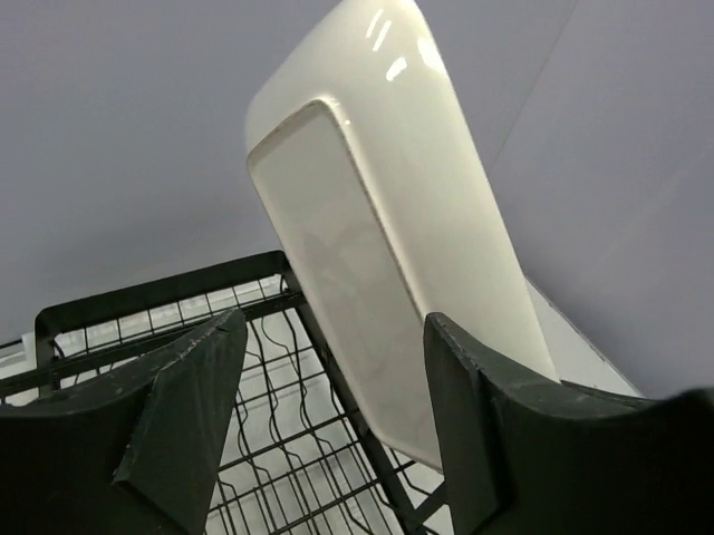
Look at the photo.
1. Is the rack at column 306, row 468 leftward or rightward of the gripper?
Left.
2. how far is the rack in front of gripper along the direction its pointing
[cm]
5.2 centimetres.
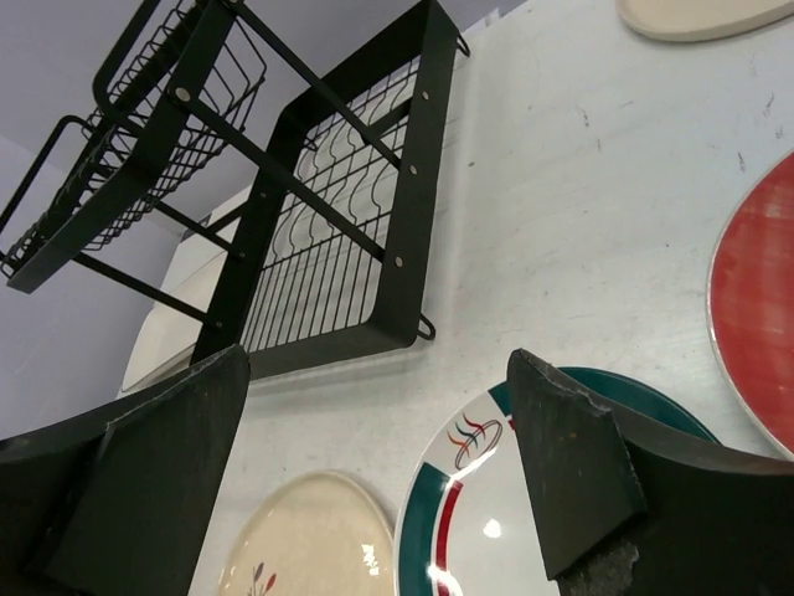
3. Is the rack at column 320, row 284 leftward or rightward of the gripper?
Left.
4. how far is the rack in front of gripper along the direction its pointing
[cm]
27.4 centimetres.
